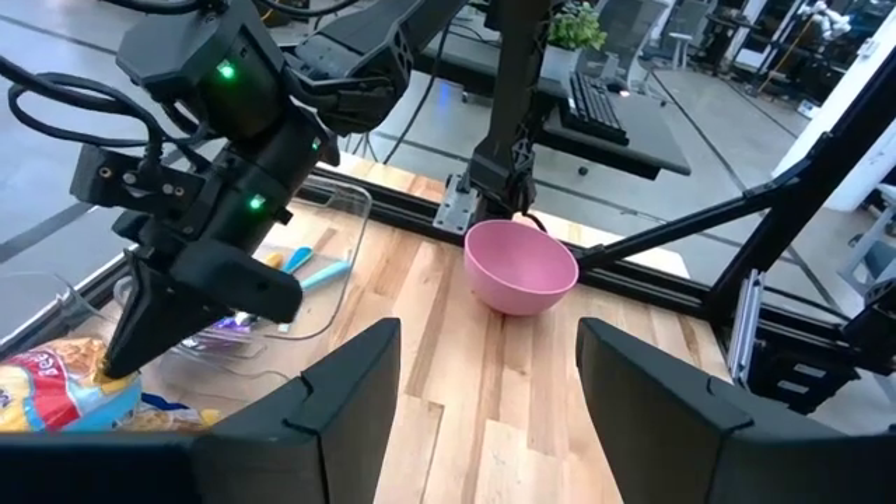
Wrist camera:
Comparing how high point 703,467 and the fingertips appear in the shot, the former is lower.
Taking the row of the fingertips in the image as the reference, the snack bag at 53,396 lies below it.
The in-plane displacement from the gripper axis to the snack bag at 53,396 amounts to 25.4 centimeters left and 11.9 centimeters down.
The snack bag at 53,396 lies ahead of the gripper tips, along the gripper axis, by 13.1 centimeters.
